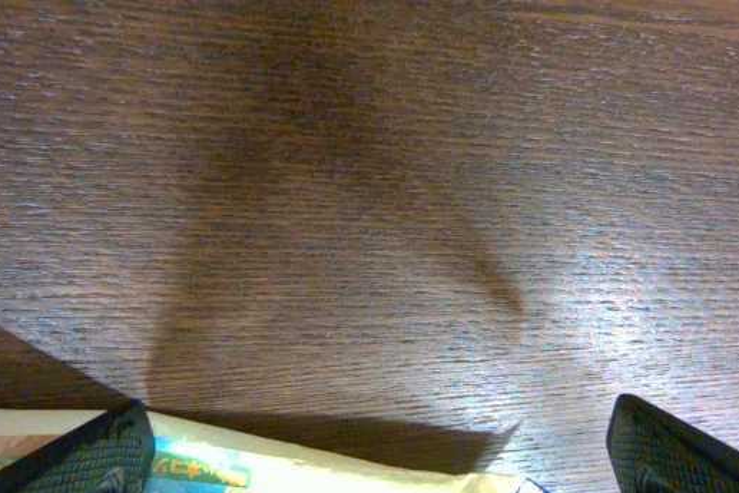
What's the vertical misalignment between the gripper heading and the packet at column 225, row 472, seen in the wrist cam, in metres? down 0.014
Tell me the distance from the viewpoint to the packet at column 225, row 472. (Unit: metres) 0.101
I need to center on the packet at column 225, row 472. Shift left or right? left
